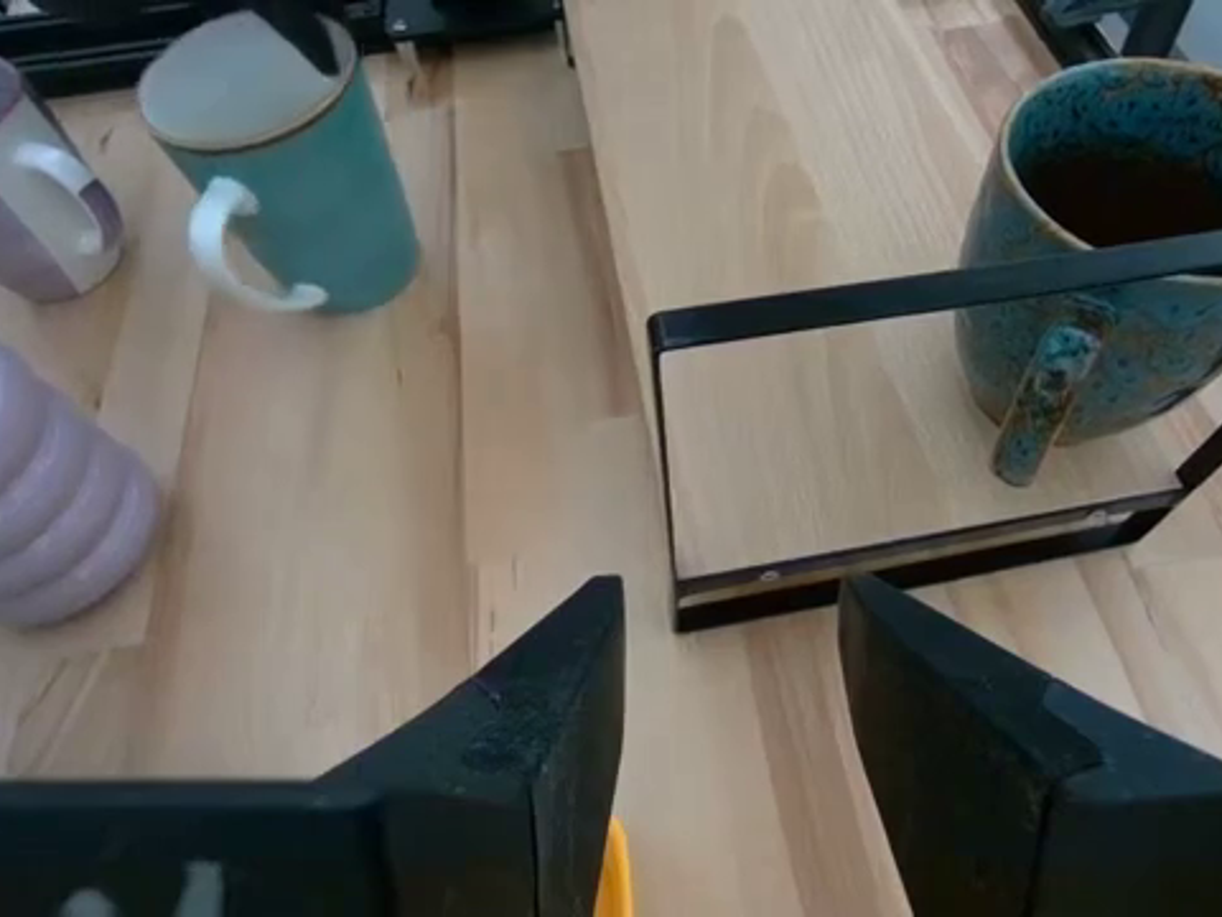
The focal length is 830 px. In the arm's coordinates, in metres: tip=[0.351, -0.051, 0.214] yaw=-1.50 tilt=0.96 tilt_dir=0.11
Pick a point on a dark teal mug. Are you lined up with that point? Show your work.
Dark teal mug: at (266, 126)
Where the gripper would land if it went straight down: (727, 873)
Gap right in the image ~ -0.197 m
Gap up in the image ~ 0.287 m
Image right, in the arm's axes = (cos(yaw), sin(yaw)) = (cos(-1.50), sin(-1.50)) = (0.071, -0.997)
Image up, in the arm's axes = (-sin(yaw), cos(yaw)) = (0.997, 0.071)
Move = gap right * image right + gap up * image up = -0.197 * (0.071, -0.997) + 0.287 * (0.997, 0.071) = (0.272, 0.217) m
Goal = tip + move = (0.351, -0.051) + (0.272, 0.217) = (0.623, 0.166) m
Length of the move = sqrt(0.272**2 + 0.217**2) = 0.348 m
Lined up (within 0.02 m)? 0.348 >= 0.02, so no
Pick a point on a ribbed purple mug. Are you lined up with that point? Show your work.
Ribbed purple mug: at (3, 495)
Where the gripper would land if it went straight down: (727, 873)
Gap right in the image ~ -0.257 m
Gap up in the image ~ 0.110 m
Image right, in the arm's axes = (cos(yaw), sin(yaw)) = (cos(-1.50), sin(-1.50)) = (0.071, -0.997)
Image up, in the arm's axes = (-sin(yaw), cos(yaw)) = (0.997, 0.071)
Move = gap right * image right + gap up * image up = -0.257 * (0.071, -0.997) + 0.110 * (0.997, 0.071) = (0.091, 0.264) m
Goal = tip + move = (0.351, -0.051) + (0.091, 0.264) = (0.442, 0.213) m
Length of the move = sqrt(0.091**2 + 0.264**2) = 0.279 m
Lined up (within 0.02 m)? 0.279 >= 0.02, so no
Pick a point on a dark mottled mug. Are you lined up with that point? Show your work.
Dark mottled mug: at (1085, 360)
Where the gripper would land if it went straight down: (727, 873)
Gap right in the image ~ 0.100 m
Gap up in the image ~ 0.104 m
Image right, in the arm's axes = (cos(yaw), sin(yaw)) = (cos(-1.50), sin(-1.50)) = (0.071, -0.997)
Image up, in the arm's axes = (-sin(yaw), cos(yaw)) = (0.997, 0.071)
Move = gap right * image right + gap up * image up = 0.100 * (0.071, -0.997) + 0.104 * (0.997, 0.071) = (0.111, -0.092) m
Goal = tip + move = (0.351, -0.051) + (0.111, -0.092) = (0.462, -0.143) m
Length of the move = sqrt(0.111**2 + (-0.092)**2) = 0.144 m
Lined up (within 0.02 m)? 0.144 >= 0.02, so no
